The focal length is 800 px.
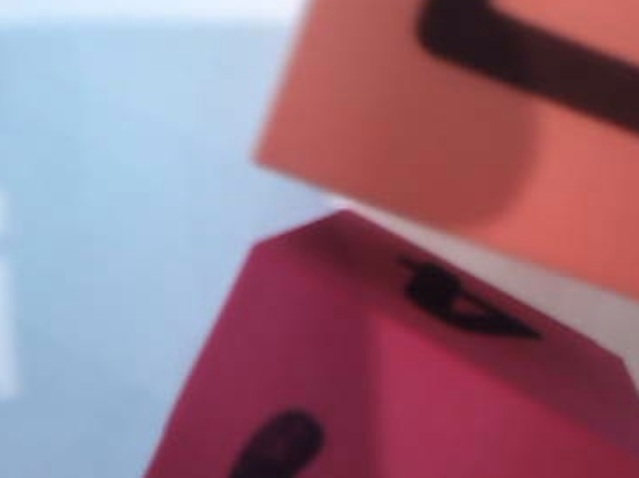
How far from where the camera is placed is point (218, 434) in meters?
0.09

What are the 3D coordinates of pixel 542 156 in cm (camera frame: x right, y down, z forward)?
(2.2, -0.8, 7.9)

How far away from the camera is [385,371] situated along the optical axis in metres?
0.08

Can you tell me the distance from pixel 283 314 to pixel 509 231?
0.081 feet

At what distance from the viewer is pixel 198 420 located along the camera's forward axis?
8.7 centimetres

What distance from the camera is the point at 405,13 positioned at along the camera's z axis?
0.253 ft

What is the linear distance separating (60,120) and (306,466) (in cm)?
7.6

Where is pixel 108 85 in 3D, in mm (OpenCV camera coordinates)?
(-34, -25, 131)

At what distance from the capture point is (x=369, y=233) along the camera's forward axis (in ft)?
0.41

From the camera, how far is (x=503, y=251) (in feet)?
0.27

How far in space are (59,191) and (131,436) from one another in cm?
4.5

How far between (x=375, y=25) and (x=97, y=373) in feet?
0.29

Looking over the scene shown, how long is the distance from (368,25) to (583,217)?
0.095 feet

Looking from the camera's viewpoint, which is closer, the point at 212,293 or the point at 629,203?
the point at 629,203

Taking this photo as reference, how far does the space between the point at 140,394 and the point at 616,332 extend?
0.08 meters

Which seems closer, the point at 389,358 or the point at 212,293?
the point at 389,358

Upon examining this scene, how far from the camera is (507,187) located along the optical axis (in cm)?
8.0

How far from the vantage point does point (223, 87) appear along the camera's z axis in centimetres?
13.0

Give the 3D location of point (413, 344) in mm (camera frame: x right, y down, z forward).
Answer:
(10, 11, 82)

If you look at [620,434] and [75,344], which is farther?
[75,344]

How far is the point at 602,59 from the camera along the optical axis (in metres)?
0.08
